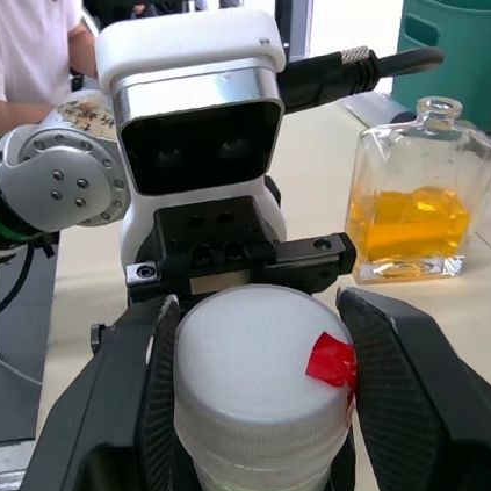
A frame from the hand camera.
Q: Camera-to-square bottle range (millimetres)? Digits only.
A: 336
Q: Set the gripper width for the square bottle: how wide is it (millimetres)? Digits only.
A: 98
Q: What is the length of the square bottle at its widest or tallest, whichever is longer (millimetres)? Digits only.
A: 144
